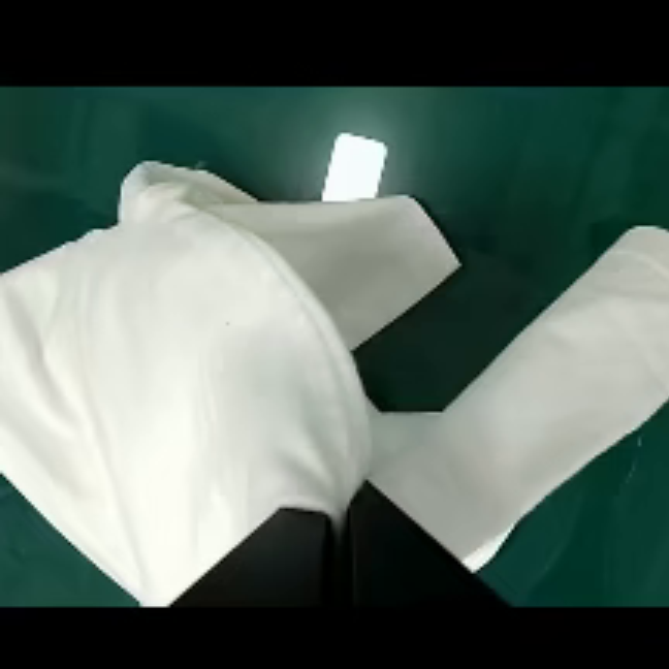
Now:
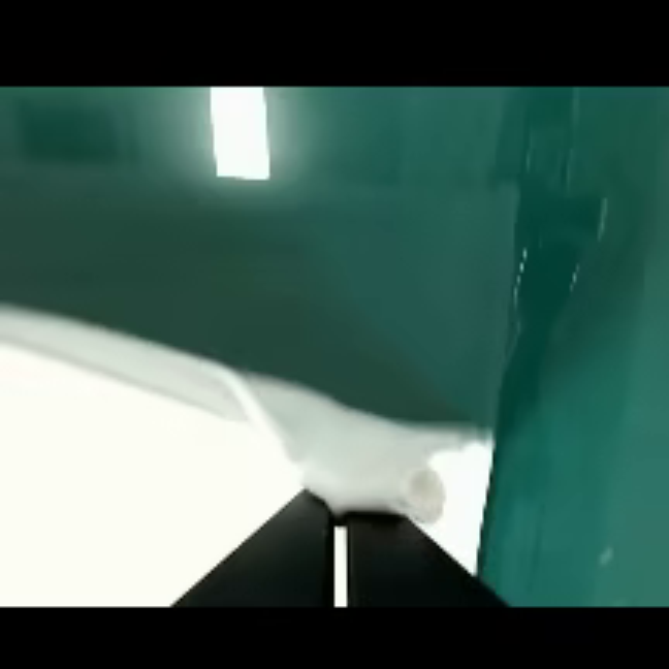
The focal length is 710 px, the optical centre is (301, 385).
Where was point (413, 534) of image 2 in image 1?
on the gripper
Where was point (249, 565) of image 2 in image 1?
on the gripper
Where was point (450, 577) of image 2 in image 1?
on the gripper
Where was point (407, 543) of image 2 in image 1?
on the gripper
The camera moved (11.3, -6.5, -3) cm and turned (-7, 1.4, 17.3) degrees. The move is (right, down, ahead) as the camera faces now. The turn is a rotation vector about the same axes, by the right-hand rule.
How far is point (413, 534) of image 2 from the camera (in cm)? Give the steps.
Match in image 1: it moves with the camera, so can't triangulate
Depth by eye ≈ 13.0 cm
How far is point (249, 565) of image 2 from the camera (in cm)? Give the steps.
Match in image 1: it moves with the camera, so can't triangulate
Depth by eye ≈ 11.6 cm
